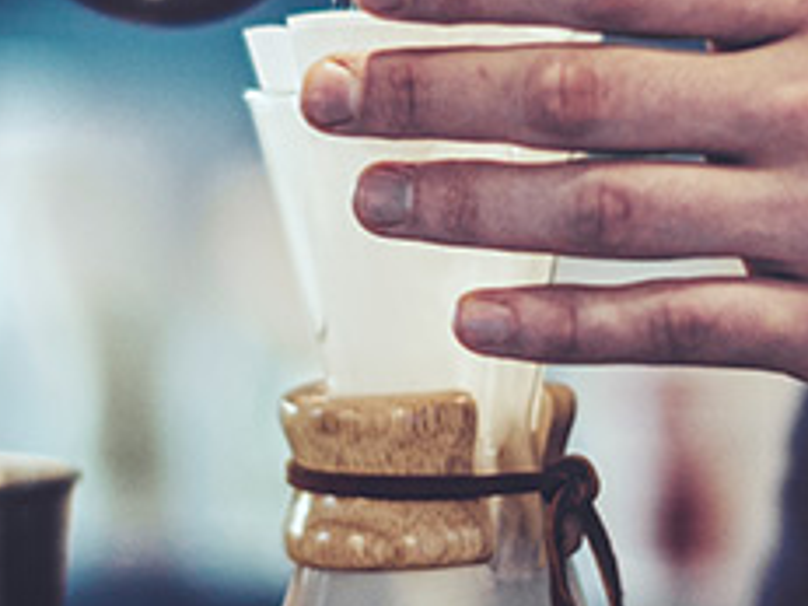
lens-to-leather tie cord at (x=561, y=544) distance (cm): 81
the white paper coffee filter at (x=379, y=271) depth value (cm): 82
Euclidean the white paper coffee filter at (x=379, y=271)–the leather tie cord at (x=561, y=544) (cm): 8
